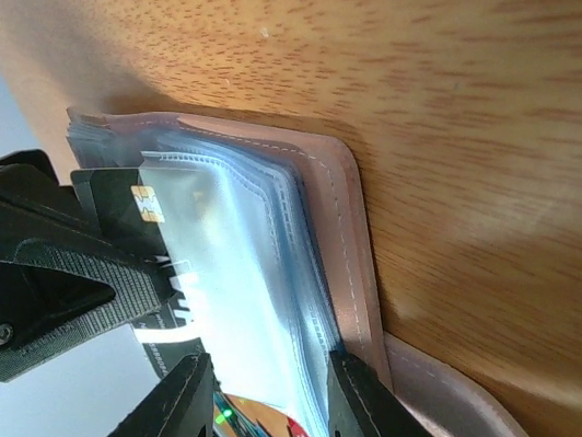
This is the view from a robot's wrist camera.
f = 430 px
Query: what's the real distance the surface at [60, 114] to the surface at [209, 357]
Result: I get 227 mm.
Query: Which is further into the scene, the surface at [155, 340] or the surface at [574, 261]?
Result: The surface at [155, 340], I'd say.
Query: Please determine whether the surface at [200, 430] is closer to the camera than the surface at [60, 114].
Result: yes
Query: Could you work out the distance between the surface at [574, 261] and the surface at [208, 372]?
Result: My estimate is 73 mm.
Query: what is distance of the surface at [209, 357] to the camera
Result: I'd estimate 93 mm.
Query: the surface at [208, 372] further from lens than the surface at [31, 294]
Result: no
